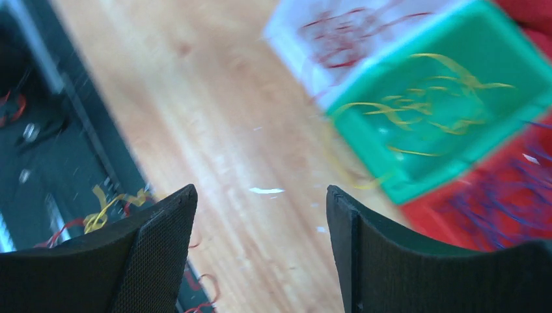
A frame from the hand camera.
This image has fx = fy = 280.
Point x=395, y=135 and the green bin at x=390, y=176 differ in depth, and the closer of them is the green bin at x=390, y=176.
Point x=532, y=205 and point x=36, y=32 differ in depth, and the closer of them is point x=532, y=205.
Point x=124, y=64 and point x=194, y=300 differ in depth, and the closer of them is point x=194, y=300.
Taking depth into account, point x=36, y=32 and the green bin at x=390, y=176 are 49cm apart.
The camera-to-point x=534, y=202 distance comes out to 29cm.
